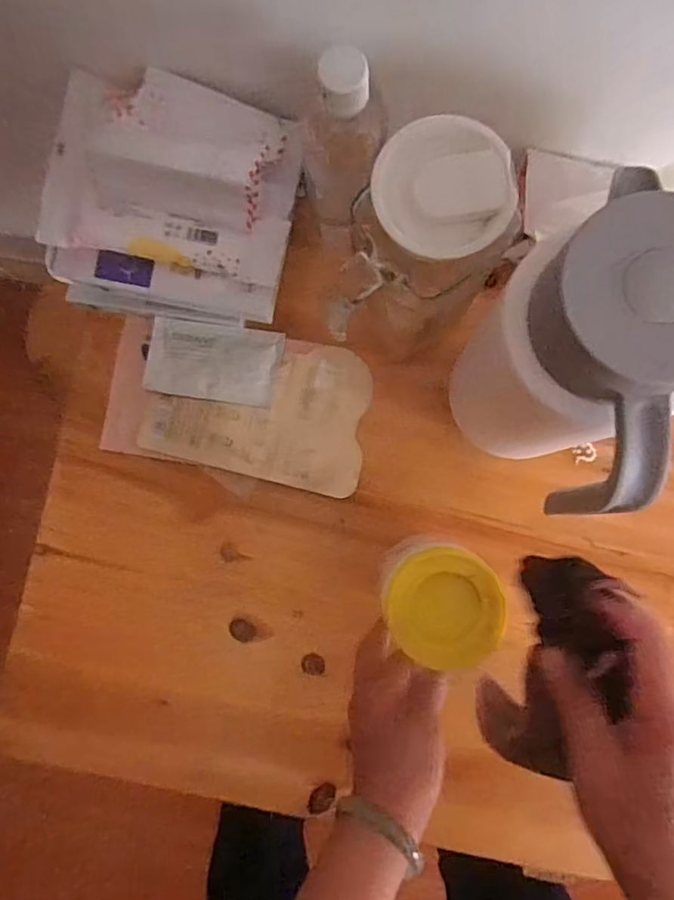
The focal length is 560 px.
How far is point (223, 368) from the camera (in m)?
0.506
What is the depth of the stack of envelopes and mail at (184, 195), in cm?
45.4
